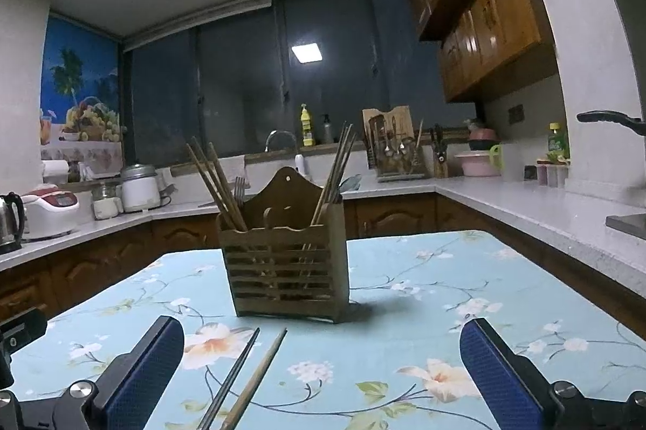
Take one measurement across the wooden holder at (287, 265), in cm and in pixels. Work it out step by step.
Physical span ≈ 18.9 cm
Edge pixels: (278, 170), (286, 315)
Apparent span = √((286 − 278)² + (315 − 170)²) = 145 px
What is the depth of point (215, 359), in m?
0.312
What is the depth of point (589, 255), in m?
0.328
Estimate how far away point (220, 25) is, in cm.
210.6
